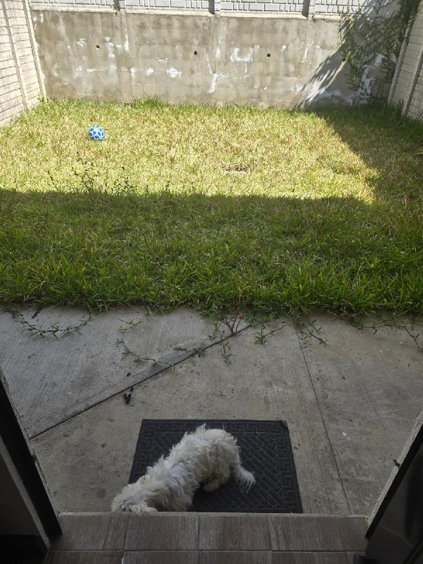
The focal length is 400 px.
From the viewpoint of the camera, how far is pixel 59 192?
4.95m

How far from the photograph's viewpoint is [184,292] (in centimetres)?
336

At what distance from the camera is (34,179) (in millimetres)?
5273

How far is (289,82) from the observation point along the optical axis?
904 cm

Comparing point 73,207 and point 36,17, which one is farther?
point 36,17

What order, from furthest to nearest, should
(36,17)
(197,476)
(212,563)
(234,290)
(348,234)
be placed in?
(36,17), (348,234), (234,290), (197,476), (212,563)

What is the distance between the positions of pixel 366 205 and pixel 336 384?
294cm

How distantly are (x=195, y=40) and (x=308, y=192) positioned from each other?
5.49 meters

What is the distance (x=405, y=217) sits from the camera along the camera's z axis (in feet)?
14.4

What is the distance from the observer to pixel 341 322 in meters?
3.18

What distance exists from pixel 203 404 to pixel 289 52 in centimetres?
877

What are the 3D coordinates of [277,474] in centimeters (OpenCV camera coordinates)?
(34, 100, 206)

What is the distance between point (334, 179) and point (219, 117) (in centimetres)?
370

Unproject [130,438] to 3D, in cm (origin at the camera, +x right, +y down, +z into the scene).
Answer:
(-46, 88, 222)

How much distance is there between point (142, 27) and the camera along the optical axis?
8438mm

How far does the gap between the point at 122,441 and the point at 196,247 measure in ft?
6.92

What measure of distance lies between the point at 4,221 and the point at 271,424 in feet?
11.5

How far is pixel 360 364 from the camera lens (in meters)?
2.78

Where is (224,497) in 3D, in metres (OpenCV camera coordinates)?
(0.06, 1.07, 1.96)

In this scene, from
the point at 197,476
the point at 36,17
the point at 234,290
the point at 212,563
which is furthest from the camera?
the point at 36,17

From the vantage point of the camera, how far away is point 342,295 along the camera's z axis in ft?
10.8

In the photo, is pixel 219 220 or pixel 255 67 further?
pixel 255 67

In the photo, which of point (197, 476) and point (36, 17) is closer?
point (197, 476)
